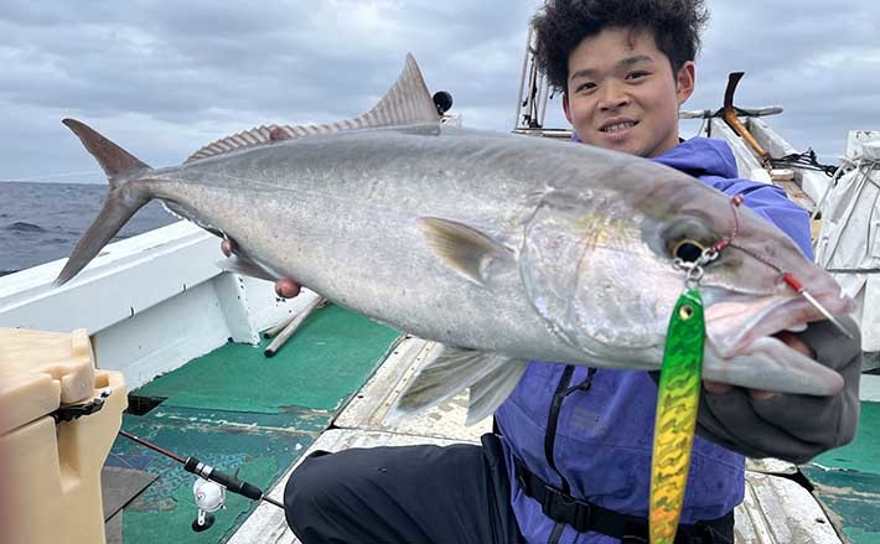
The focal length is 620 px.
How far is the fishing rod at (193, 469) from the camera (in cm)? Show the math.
Endpoints: (119, 431), (284, 507)
Real span ≈ 28.4 cm
Apparent span = √((284 - 119)² + (507 - 431)²) = 182 px
Distance from the camera = focal length · real span / apparent span = 620 · 28.4 / 182 = 96.7 cm
